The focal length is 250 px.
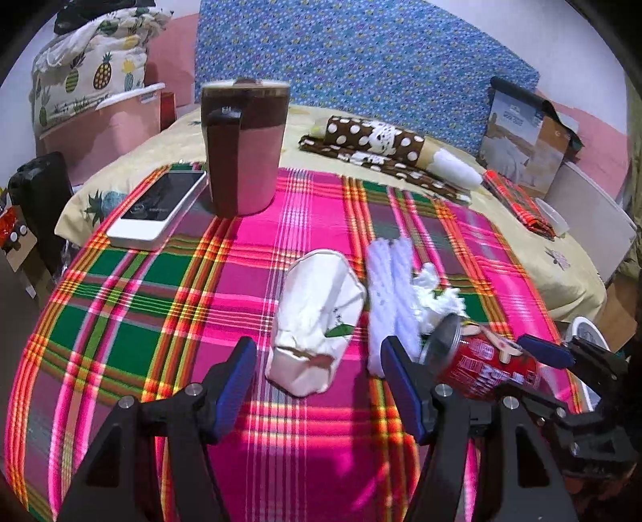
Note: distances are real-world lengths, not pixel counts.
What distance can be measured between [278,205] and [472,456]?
29.9cm

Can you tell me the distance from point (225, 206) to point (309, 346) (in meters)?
0.14

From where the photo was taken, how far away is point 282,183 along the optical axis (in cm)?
29.8

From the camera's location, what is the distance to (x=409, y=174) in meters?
0.58

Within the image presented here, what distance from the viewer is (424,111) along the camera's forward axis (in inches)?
39.64

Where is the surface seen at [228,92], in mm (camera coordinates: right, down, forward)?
(-72, -149, 149)

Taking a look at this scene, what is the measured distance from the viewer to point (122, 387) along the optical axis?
109 mm

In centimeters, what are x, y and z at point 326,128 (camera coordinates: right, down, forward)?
(2.3, -38.0, 55.2)

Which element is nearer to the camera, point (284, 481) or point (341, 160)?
point (284, 481)

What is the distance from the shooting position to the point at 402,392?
3.23 inches

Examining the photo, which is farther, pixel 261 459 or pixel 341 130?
pixel 341 130

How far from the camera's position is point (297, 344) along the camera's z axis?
0.12m

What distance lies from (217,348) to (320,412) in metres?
0.08

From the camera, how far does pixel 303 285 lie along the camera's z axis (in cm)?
14.8

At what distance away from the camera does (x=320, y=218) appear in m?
0.26

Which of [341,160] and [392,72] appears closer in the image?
[341,160]

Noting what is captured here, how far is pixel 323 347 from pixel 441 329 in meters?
0.08

